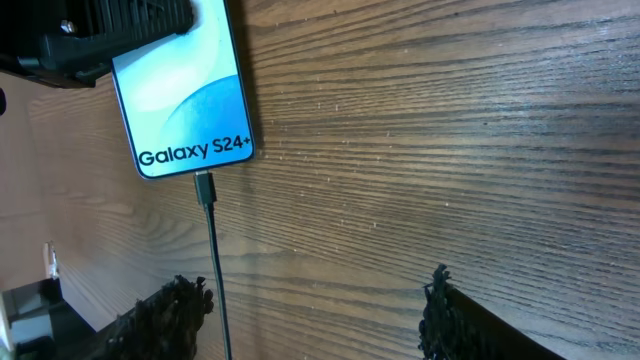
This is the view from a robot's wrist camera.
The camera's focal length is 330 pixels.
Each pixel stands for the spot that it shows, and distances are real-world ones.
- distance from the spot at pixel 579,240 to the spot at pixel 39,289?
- approx 3767 mm
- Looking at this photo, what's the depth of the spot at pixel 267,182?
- That's 234 mm.
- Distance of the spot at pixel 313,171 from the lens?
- Depth: 206 mm.
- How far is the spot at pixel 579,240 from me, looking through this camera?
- Its depth is about 127 mm.
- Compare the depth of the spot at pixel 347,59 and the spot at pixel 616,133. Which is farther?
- Looks like the spot at pixel 347,59.
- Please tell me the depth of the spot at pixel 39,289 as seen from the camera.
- I'd say 2780 mm.
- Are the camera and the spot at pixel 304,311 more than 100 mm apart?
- yes
